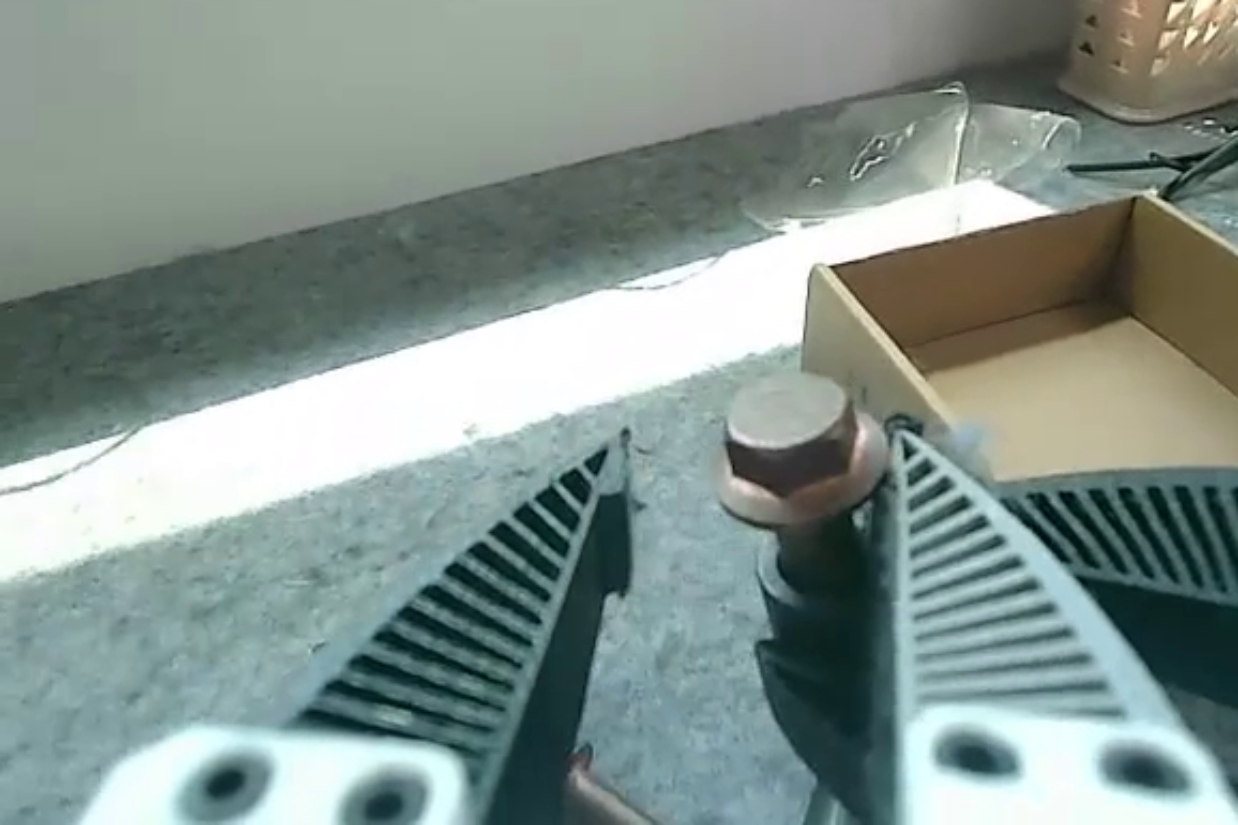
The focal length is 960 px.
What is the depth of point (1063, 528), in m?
0.126
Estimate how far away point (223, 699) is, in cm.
27.1
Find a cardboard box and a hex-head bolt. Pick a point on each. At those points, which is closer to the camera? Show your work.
Cardboard box: pixel (1106, 337), depth ~ 39.3 cm
Hex-head bolt: pixel (806, 459), depth ~ 10.7 cm
Compare the depths: 10.7 < 39.3
Closer: hex-head bolt
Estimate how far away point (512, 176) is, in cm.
51.2
